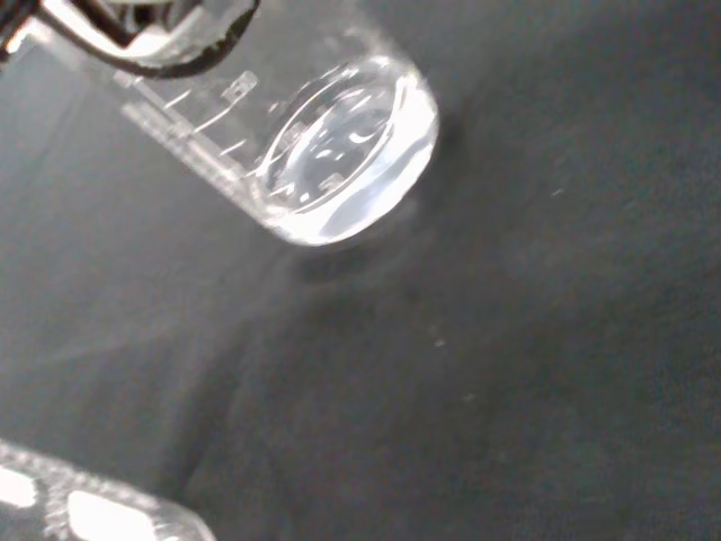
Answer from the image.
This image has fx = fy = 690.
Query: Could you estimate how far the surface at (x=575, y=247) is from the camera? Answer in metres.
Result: Approximately 0.149 metres.
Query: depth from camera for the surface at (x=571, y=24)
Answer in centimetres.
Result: Its depth is about 19.0 centimetres.
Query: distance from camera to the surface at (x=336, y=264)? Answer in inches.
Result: Looks like 7.7 inches.
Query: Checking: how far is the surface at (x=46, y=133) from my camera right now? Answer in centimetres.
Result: Maybe 45.2 centimetres.
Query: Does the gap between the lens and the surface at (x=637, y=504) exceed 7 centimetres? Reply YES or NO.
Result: YES
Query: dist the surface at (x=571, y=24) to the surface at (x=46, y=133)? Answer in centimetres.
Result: Close to 37.2 centimetres.
